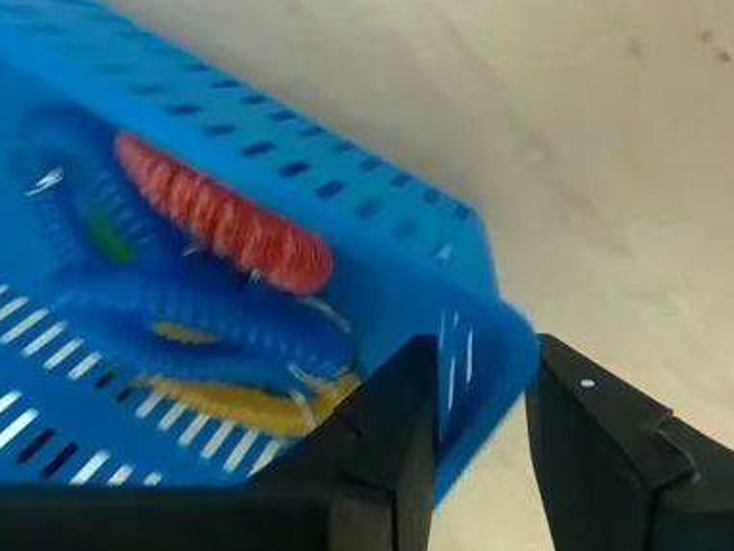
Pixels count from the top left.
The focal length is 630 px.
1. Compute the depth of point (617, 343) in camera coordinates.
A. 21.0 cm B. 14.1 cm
B
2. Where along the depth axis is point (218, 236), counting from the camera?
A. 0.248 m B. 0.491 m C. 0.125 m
C
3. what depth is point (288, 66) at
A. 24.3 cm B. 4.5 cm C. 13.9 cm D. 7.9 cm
C
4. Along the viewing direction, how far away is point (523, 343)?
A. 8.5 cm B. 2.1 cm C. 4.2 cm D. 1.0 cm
A
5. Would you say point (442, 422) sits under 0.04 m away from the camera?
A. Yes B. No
B
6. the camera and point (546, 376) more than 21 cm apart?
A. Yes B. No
B
